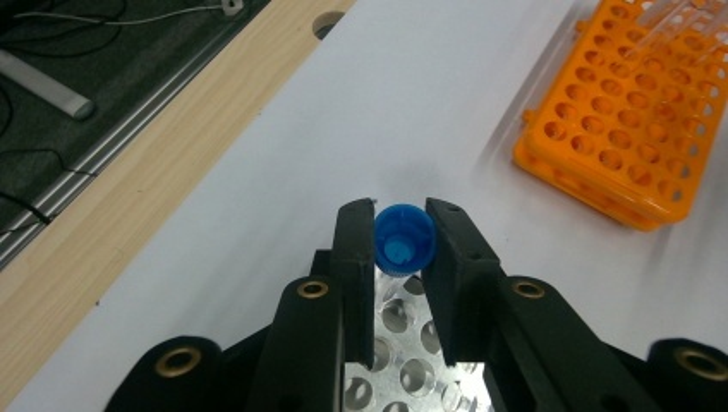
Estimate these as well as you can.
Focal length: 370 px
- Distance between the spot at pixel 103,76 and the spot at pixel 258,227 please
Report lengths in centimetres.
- Around 125 cm.
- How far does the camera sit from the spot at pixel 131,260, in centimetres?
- It's roughly 31 cm from the lens.
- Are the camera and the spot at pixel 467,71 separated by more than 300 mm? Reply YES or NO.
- YES
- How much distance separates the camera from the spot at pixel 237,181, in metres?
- It's roughly 0.32 m from the lens.
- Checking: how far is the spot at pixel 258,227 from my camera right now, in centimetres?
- Somewhere near 30 cm.
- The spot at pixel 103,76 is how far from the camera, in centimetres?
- Roughly 120 cm.
